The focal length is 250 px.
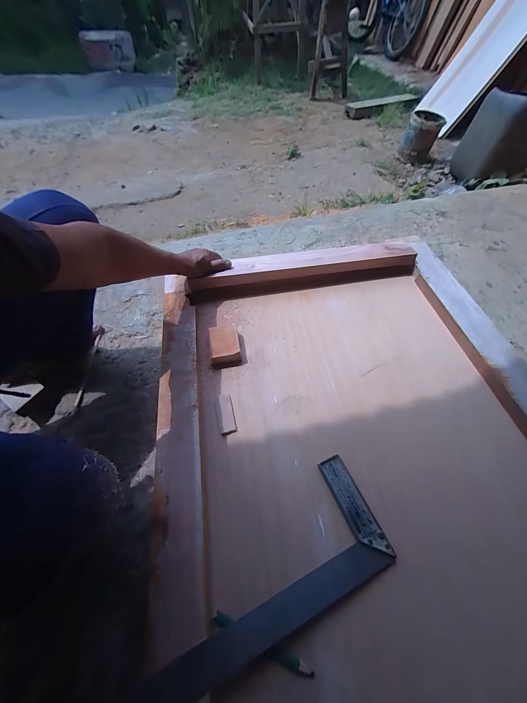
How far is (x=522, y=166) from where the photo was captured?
127.0 centimetres

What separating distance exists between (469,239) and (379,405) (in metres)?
0.798

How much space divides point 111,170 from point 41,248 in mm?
1908

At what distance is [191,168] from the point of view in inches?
62.43

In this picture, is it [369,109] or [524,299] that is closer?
[524,299]

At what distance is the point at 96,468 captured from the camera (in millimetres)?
253

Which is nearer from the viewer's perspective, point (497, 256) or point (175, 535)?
point (175, 535)

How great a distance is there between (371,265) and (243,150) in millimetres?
1608

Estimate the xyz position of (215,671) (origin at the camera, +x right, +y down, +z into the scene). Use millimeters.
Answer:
(-58, 385, 306)

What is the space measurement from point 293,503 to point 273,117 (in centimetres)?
271.3

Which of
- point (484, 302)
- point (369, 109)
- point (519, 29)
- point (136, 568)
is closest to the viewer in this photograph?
point (136, 568)

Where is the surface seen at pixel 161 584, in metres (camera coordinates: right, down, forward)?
(-0.138, 0.312, 0.341)

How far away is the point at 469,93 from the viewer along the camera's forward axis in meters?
1.599

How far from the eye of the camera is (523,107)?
110.6 cm

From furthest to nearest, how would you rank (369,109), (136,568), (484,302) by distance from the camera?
1. (369,109)
2. (484,302)
3. (136,568)

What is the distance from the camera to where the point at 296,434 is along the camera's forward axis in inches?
18.83

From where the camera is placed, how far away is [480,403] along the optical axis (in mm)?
491

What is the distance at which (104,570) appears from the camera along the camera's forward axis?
0.424 metres

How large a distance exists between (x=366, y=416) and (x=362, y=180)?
1390mm

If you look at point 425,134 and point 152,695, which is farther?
point 425,134

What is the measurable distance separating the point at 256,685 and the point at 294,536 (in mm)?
155

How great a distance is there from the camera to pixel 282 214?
3.954 ft

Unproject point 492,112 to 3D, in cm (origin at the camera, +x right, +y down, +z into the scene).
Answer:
(110.1, -114.6, 122.3)
